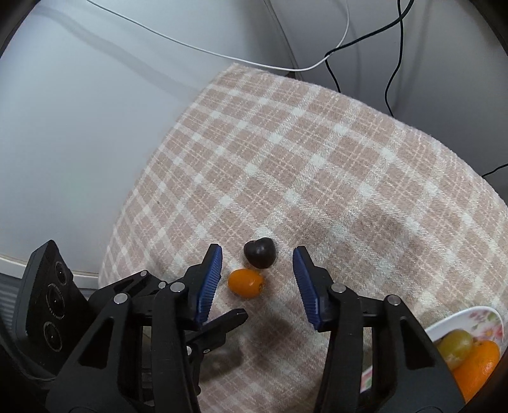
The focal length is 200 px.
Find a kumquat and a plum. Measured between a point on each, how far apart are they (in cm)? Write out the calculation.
Kumquat: pixel (246, 283), depth ≈ 13.7 cm
Plum: pixel (259, 253), depth ≈ 13.9 cm
Offset across the image ≈ 2.6 cm
Depth offset = 13.9 − 13.7 = 0.2 cm
Distance = √(offset across the image² + depth offset²) = √(2.6² + 0.2²) = 2.6 cm
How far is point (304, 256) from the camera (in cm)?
10.1
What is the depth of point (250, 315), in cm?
14.4
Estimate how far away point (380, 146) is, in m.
0.133
